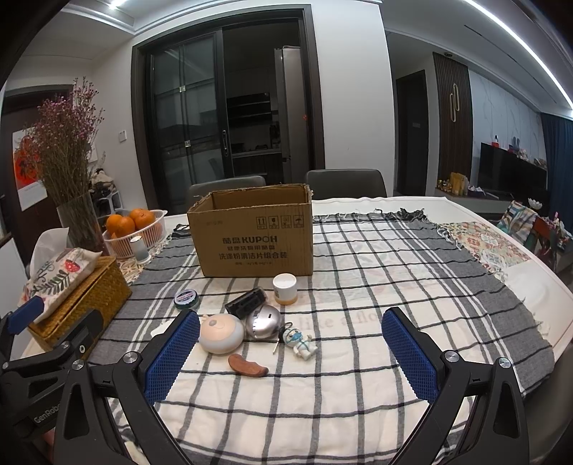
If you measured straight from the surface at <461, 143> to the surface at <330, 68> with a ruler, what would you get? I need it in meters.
About 2.153 meters
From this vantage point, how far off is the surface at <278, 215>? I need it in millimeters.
About 368 millimeters
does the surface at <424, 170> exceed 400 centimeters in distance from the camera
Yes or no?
No
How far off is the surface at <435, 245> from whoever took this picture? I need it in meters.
About 0.489 meters
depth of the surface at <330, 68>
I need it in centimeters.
About 122.4 centimeters
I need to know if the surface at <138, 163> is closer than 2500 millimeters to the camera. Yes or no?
Yes
